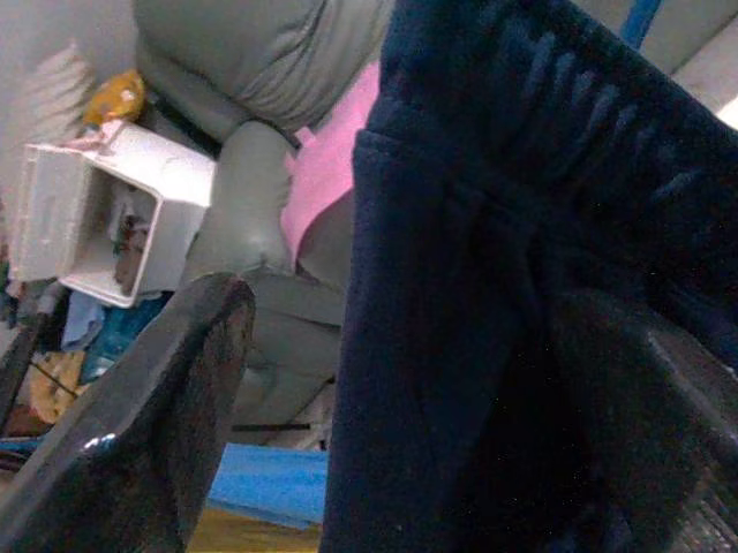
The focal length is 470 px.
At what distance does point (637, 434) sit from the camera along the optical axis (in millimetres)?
72

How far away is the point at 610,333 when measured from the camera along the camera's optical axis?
0.082 meters

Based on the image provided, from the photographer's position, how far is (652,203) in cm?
10.5

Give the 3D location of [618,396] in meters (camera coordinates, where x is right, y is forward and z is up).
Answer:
(0.042, 0.078, -0.021)

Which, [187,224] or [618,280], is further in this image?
[187,224]

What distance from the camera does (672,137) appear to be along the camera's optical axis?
0.097 metres

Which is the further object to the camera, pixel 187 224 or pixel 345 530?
pixel 187 224

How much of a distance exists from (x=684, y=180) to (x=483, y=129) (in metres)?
0.048

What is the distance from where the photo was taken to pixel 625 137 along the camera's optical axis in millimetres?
97

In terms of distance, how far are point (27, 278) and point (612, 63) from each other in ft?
4.309

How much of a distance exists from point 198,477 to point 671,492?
70mm

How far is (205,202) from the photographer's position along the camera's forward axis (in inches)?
45.46

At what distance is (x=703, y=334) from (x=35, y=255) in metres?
1.294

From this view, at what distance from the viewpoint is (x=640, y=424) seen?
0.233 feet

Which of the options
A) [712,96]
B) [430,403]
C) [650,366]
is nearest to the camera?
[650,366]

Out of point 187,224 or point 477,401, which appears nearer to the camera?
point 477,401

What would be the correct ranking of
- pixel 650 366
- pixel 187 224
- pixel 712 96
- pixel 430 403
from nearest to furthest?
pixel 650 366 → pixel 430 403 → pixel 712 96 → pixel 187 224

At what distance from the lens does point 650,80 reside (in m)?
0.093

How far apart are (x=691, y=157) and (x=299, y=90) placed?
3.981 ft

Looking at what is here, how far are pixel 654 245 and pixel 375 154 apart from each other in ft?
0.241

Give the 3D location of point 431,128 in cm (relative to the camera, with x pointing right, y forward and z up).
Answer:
(1.1, 8.7, 2.8)

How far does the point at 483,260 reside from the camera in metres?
0.099

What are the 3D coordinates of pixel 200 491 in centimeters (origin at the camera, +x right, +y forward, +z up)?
(-2.8, 7.5, -3.5)
